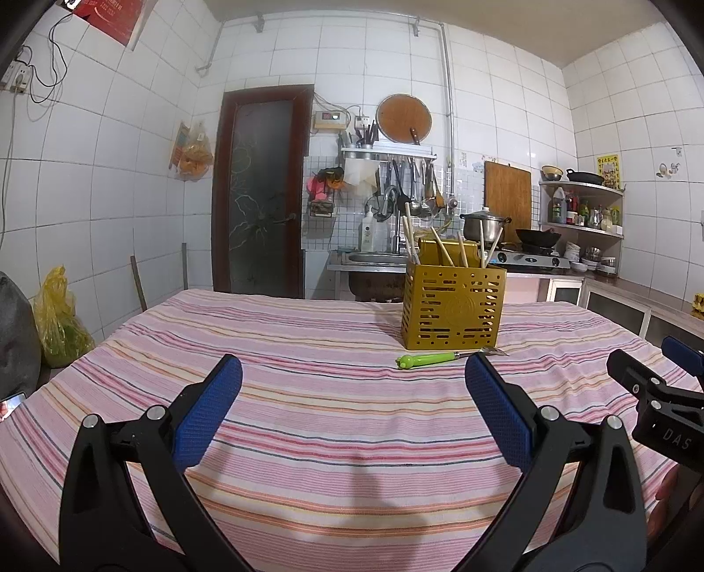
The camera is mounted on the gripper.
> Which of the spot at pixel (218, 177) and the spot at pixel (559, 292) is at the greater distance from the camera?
I think the spot at pixel (218, 177).
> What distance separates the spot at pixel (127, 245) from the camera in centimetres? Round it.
Looks like 104 cm.
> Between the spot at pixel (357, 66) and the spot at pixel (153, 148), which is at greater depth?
That would be the spot at pixel (357, 66).
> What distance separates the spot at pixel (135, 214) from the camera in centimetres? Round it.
It's 109 cm away.
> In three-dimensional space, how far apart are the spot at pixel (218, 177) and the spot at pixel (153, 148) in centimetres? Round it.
That's roughly 52 cm.
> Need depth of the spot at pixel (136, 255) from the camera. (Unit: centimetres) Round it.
Close to 113 cm.
